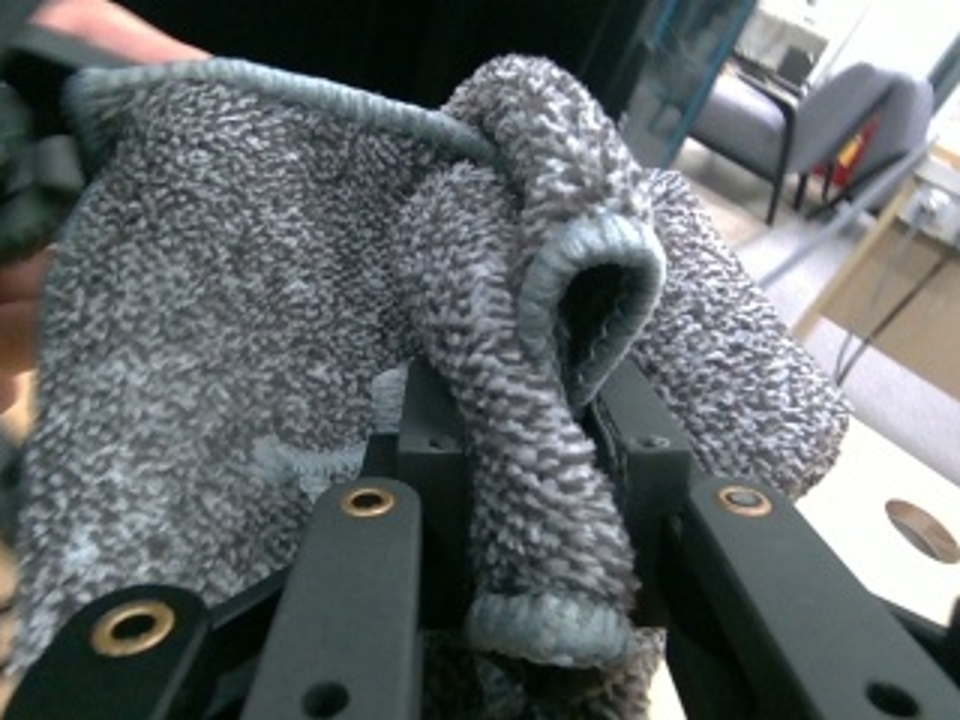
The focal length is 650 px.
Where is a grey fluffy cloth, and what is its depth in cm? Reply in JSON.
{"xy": [322, 232], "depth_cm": 10.2}
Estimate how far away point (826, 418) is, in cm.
9.3
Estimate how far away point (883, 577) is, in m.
0.360
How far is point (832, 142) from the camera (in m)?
2.820
